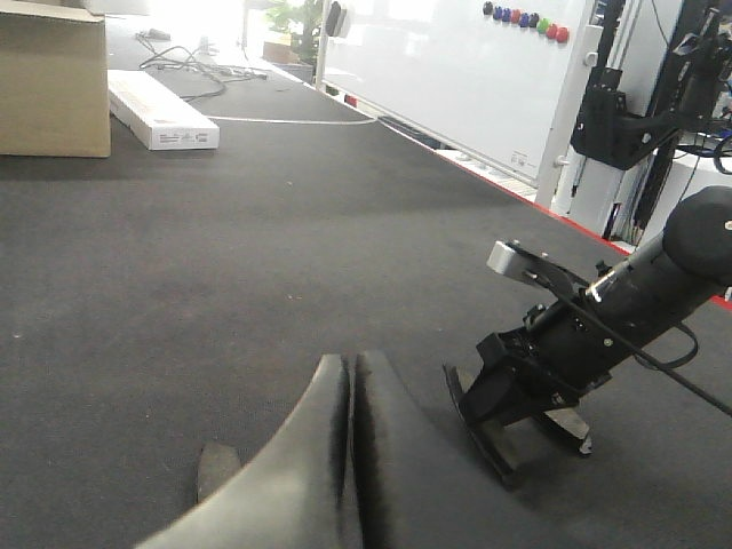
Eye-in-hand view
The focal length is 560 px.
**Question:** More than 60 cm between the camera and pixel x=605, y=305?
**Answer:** nope

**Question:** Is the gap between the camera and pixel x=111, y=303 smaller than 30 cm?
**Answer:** nope

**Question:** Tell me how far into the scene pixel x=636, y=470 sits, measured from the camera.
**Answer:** ~49.1 cm

